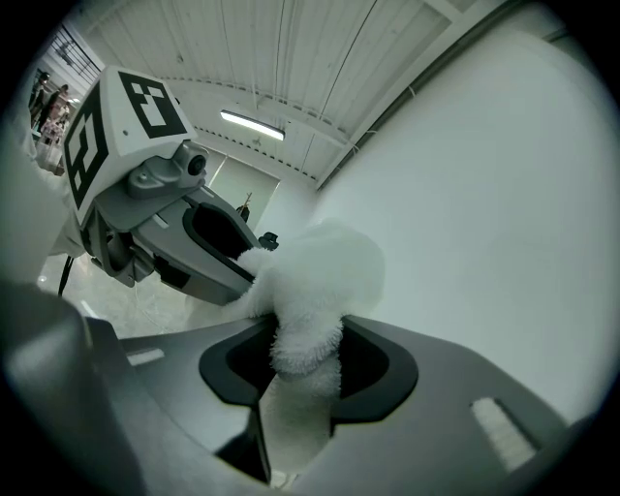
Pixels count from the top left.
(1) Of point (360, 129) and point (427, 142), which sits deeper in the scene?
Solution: point (360, 129)
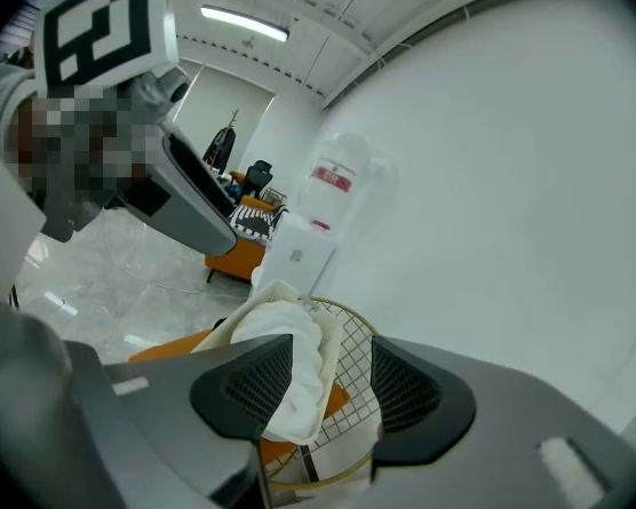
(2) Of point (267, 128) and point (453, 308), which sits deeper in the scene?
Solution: point (267, 128)
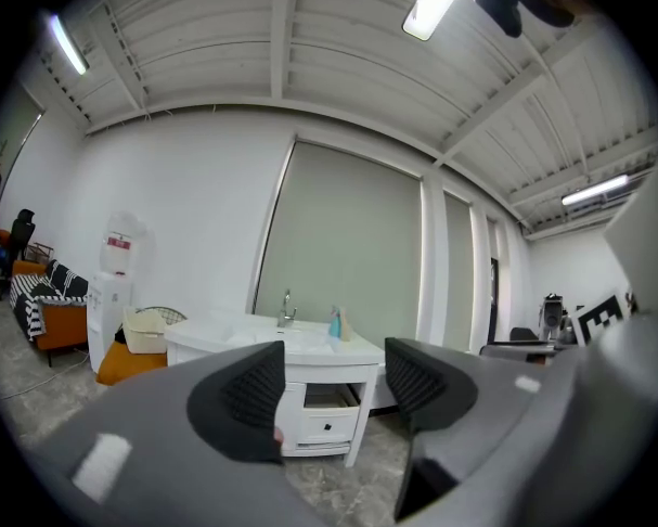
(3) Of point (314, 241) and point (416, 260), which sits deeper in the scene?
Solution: point (416, 260)
